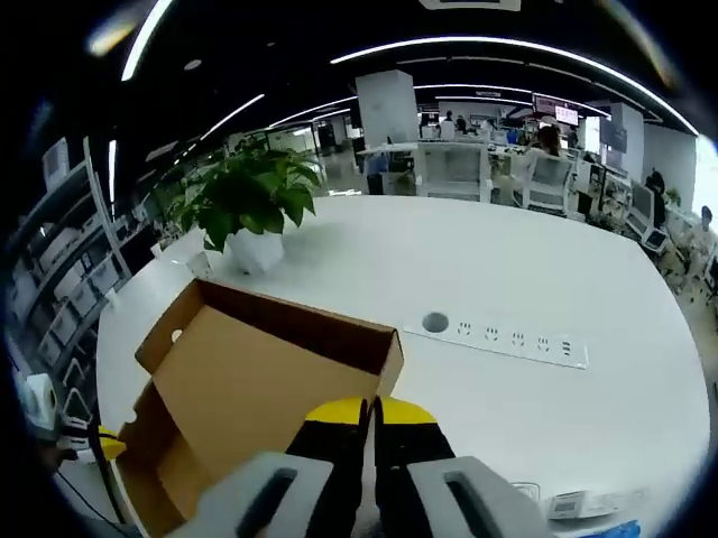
the surface at (292,274) depth from viewpoint: 52.4 centimetres
the surface at (563,238) depth from viewpoint: 48.4 centimetres
the surface at (438,219) depth from viewpoint: 64.8 centimetres
